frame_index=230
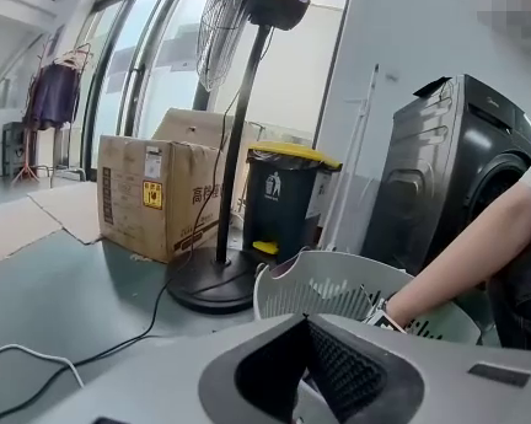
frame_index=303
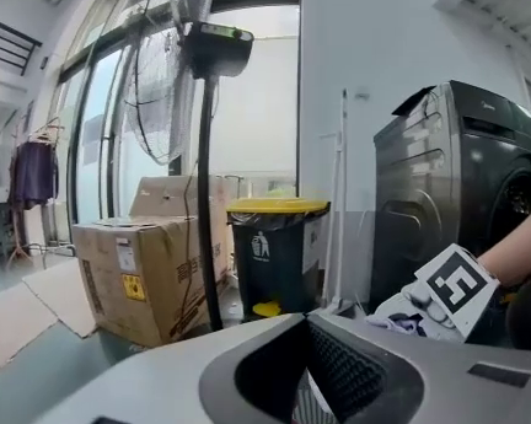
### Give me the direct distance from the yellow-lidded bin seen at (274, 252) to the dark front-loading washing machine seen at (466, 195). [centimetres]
About 63.9 cm, straight-line.

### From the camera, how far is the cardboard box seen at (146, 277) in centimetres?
The depth is 56.7 cm.

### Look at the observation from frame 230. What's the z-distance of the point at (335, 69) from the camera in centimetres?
Around 92.9 cm.

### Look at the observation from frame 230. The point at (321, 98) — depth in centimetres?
About 124.2 cm.

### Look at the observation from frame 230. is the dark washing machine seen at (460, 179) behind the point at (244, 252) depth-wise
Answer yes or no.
No.

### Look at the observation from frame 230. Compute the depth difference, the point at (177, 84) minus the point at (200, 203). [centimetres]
It's 58.8 cm deeper.

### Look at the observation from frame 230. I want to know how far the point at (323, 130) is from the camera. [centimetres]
103.1 cm from the camera.

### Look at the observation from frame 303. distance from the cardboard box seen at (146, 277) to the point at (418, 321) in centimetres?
approx 71.2 cm

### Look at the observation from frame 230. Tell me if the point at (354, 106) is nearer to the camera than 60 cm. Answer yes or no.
No.

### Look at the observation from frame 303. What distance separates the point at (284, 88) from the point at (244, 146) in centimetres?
Roughly 53.2 cm in a straight line.

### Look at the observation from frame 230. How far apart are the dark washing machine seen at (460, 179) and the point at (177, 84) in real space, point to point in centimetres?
Looks like 202.1 cm.

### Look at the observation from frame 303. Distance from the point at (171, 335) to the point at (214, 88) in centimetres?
roughly 85.9 cm

